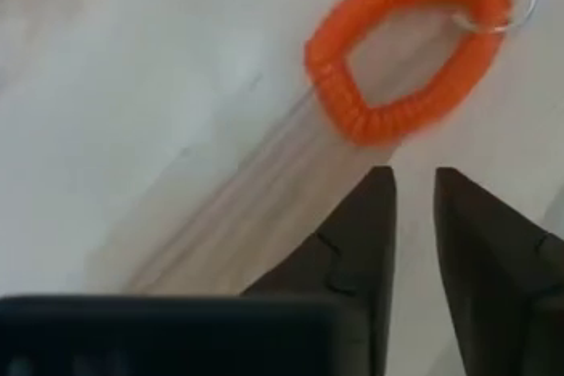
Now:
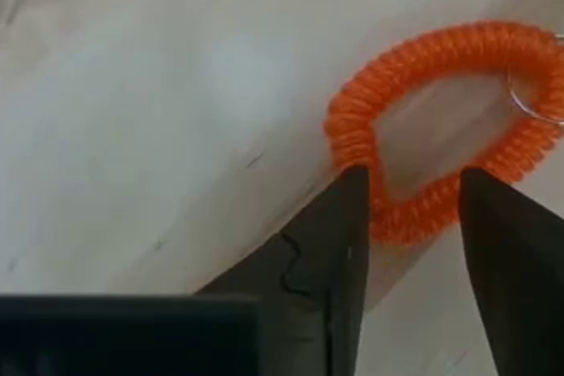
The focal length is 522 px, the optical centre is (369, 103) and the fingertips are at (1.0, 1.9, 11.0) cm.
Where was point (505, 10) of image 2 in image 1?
out of view
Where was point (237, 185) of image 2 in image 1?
[239, 107]
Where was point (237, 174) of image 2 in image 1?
[239, 98]
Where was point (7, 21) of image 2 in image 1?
out of view
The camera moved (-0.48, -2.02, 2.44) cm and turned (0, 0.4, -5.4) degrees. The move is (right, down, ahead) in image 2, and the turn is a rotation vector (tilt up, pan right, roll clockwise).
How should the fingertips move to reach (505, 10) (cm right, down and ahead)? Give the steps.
Match in image 1: out of view, so can't triangulate
Depth by eye ≈ 11.8 cm
Right of the camera = (x - centre x) · depth / focal length = (505 - 369) · 11.8 / 522 = 3.1 cm
Down from the camera = (y - centre y) · depth / focal length = (10 - 103) · 11.8 / 522 = -2.1 cm
From the fingertips = (right, down, depth) - fingertips = (3.1, -2.1, 11.8) - (1.0, 1.9, 11.0) = (2.1, -4.0, 0.8) cm
If I closed now, would that point be between the fingertips? no
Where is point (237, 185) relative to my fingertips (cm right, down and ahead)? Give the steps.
Match in image 1: (239, 107)
Lens distortion: small
Without the rotation = (239, 107) rotated by (0, -0.4, 5.4) degrees = (235, 95)
Disparity in y = 95 - 185 = -90 px
Pixels from centre = 95 - 103 = -8 px
Depth = (focal length · move down - pixels from centre · move ahead) / disparity = (522 · (-2.02) - (-8) · 2.44) / (-90) = (-1054.44 - (-19.52)) / (-90) = -1034.92 / (-90) = 11.5 cm
Right of the camera = (x - centre x) · depth / focal length = (237 - 369) · 11.5 / 522 = -2.9 cm
Down from the camera = (y - centre y) · depth / focal length = (185 - 103) · 11.5 / 522 = 1.8 cm
From the fingertips = (right, down, depth) - fingertips = (-2.9, 1.8, 11.5) - (1.0, 1.9, 11.0) = (-3.9, -0.1, 0.5) cm
If I closed now, would that point be between the fingertips? maybe
